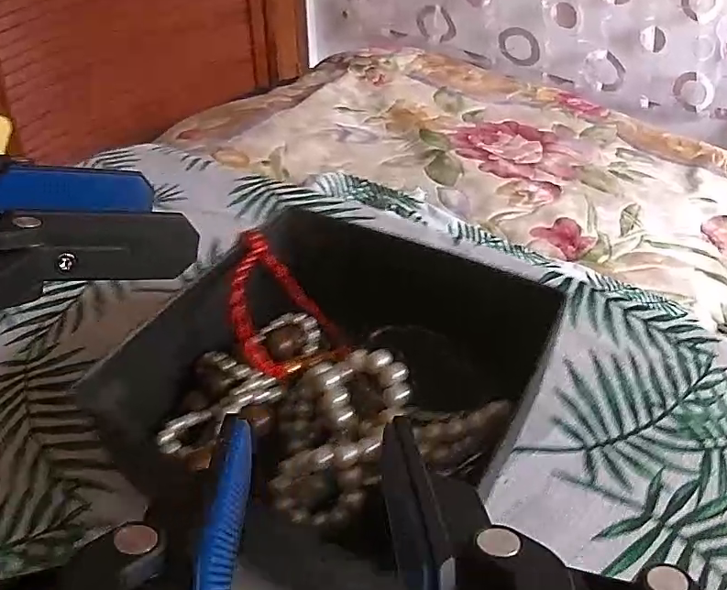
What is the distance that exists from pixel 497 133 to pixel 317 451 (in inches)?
40.97

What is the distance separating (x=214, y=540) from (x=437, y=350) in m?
0.16

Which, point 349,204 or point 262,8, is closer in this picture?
point 349,204

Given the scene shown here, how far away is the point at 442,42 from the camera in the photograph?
6.514 ft

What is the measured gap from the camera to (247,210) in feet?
1.15

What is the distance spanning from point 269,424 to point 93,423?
6.3 cm

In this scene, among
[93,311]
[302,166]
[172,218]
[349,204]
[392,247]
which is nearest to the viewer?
[172,218]

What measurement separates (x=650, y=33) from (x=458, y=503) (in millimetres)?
1985

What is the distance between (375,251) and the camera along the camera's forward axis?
0.755 ft

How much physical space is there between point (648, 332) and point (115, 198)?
0.25m

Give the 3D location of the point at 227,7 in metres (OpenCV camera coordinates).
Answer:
(-0.298, -0.657, 1.144)

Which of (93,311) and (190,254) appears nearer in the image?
(190,254)

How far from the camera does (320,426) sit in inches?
7.44

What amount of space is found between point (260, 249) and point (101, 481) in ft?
0.38

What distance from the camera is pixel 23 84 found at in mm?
783

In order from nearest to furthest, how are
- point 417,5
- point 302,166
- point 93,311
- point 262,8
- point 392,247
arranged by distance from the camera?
point 392,247, point 93,311, point 302,166, point 262,8, point 417,5

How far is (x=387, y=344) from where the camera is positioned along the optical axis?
23.9 centimetres

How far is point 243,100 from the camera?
1.13m

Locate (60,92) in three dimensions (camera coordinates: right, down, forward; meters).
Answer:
(-0.533, -0.364, 0.858)

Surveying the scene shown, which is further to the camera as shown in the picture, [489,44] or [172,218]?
[489,44]

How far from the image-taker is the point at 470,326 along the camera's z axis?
220 mm

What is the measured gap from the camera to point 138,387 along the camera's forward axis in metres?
0.19

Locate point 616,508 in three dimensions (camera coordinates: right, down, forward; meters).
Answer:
(0.098, 0.080, 0.189)
